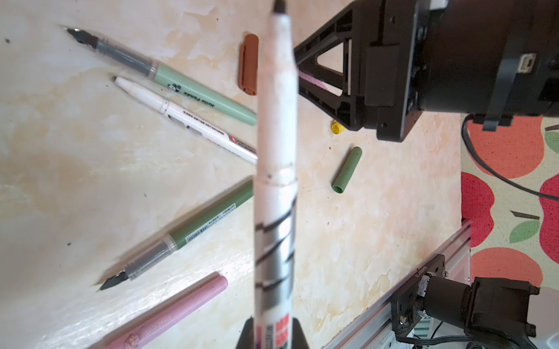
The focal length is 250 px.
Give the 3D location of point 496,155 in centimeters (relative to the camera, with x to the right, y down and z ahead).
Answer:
(48.9, -3.9, 58.5)

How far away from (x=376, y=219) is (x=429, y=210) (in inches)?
7.38

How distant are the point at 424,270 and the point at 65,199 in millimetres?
494

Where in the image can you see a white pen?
[276,123]

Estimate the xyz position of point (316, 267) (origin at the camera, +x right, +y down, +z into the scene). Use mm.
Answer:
(38, 92, 261)

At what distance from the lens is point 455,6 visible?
13.2 cm

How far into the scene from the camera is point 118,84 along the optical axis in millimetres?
144

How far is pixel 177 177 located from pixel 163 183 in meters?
0.011

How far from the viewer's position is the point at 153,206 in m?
0.158

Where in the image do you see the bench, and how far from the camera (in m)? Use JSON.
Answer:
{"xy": [15, 162], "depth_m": 0.118}

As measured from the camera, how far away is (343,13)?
0.143m

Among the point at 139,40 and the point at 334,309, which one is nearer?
the point at 139,40

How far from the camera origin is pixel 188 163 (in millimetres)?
173

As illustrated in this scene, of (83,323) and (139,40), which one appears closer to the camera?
(83,323)

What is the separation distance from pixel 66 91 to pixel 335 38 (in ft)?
0.500

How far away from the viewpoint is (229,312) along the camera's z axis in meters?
0.194

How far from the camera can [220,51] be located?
0.191 metres

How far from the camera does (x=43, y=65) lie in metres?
0.125

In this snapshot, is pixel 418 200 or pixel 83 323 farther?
pixel 418 200
